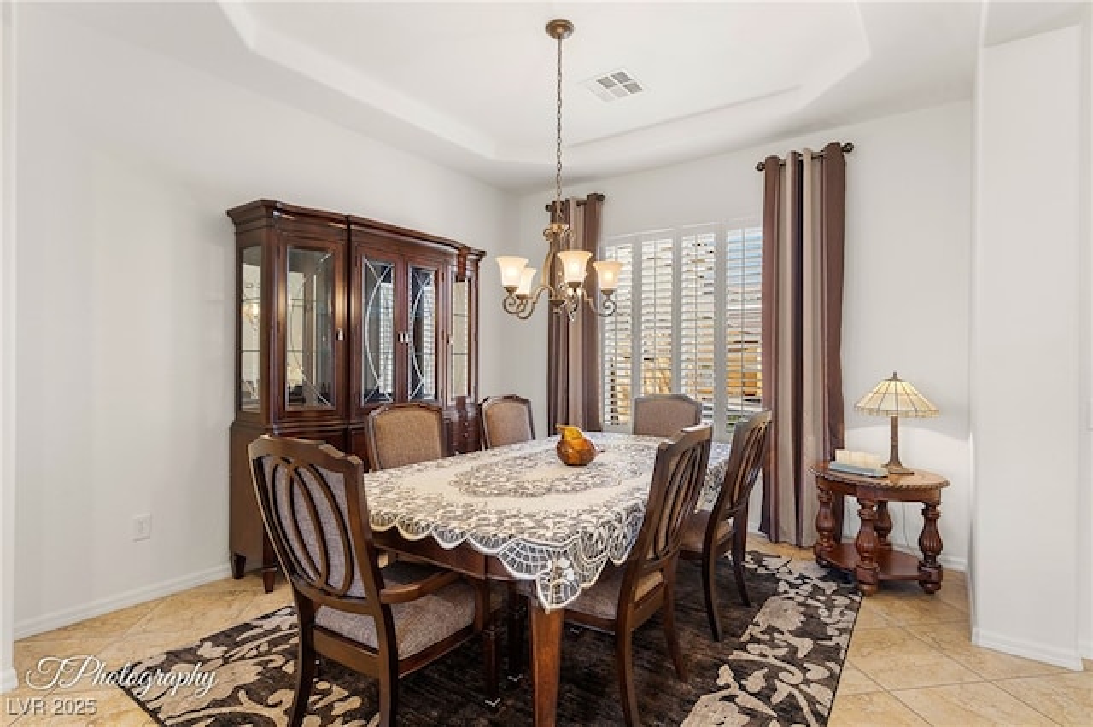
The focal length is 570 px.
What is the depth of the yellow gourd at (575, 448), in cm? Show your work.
Opposite edges: (556, 450), (599, 450)
True span ~ 19.7 cm
Span in pixels = 599 - 556 = 43 px
Depth = focal length * true span / span in pixels = 570 * 19.7 / 43 = 261.1 cm
